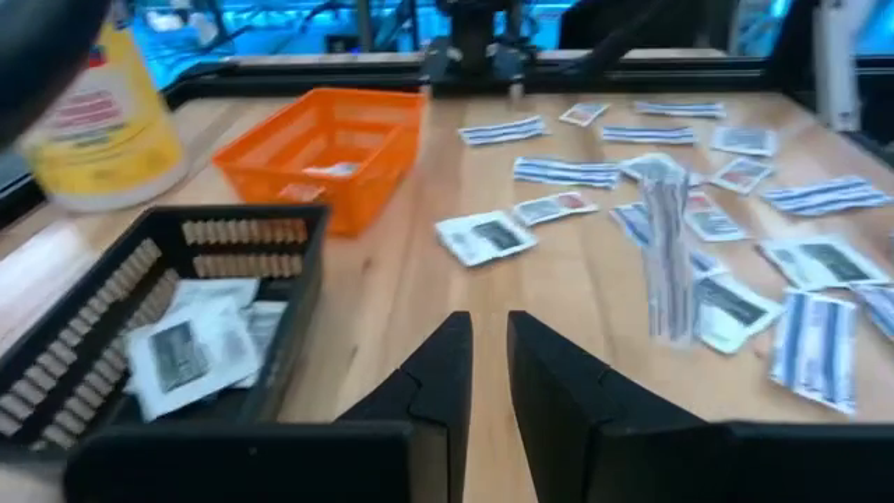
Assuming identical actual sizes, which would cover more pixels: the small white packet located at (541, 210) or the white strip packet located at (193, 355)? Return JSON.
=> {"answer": "the white strip packet"}
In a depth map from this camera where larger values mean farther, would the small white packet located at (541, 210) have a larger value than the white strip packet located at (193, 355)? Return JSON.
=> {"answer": "yes"}
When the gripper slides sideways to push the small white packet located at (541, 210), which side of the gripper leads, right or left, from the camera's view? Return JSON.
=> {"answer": "right"}
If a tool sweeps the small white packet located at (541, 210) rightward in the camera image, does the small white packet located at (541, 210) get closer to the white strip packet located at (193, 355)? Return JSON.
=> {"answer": "no"}
